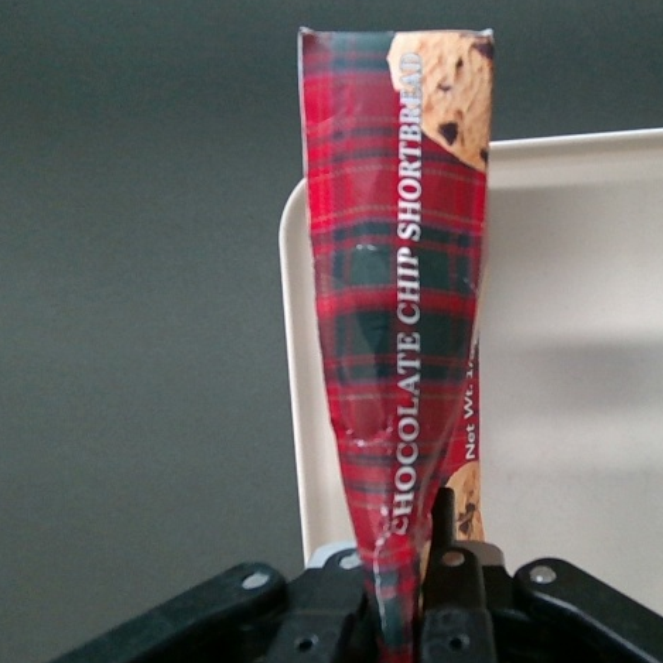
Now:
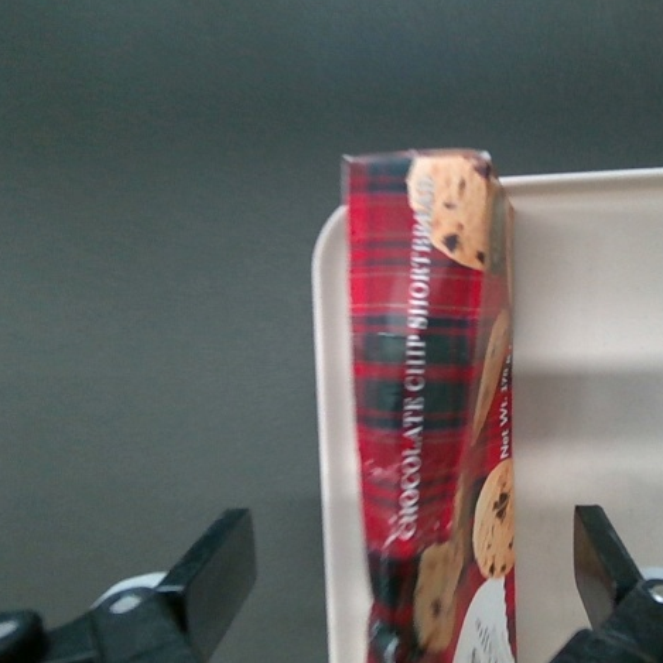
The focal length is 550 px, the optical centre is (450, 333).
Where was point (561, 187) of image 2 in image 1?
[525, 156]
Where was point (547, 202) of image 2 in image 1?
[511, 171]
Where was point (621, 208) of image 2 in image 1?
[582, 176]
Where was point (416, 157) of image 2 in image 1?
moved
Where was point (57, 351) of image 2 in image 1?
[44, 325]
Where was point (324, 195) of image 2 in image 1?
[296, 169]
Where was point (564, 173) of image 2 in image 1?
[527, 142]
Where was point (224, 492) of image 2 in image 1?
[210, 456]
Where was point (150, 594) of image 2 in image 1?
on the gripper
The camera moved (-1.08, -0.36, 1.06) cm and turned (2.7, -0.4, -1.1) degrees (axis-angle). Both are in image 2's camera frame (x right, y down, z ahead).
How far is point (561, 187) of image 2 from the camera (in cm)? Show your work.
In image 1: (525, 156)
Lens distortion: small
Without the rotation = (525, 156) rotated by (-2.7, 0.4, 1.1) degrees = (531, 186)
Shift in x = 531 - 561 = -30 px
Pixels from centre = 531 - 450 = 81 px
Depth = (focal length * move right - pixels from centre * move ahead) / shift = (550 * (-1.08) - 81 * 1.06) / (-30) = (-594 - 85.86) / (-30) = -679.86 / (-30) = 22.7 cm
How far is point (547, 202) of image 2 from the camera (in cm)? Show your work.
In image 1: (511, 171)
Lens distortion: small
Without the rotation = (511, 171) rotated by (-2.7, 0.4, 1.1) degrees = (517, 200)
Shift in x = 517 - 547 = -30 px
Pixels from centre = 517 - 450 = 67 px
Depth = (focal length * move right - pixels from centre * move ahead) / shift = (550 * (-1.08) - 67 * 1.06) / (-30) = (-594 - 71.02) / (-30) = -665.02 / (-30) = 22.2 cm
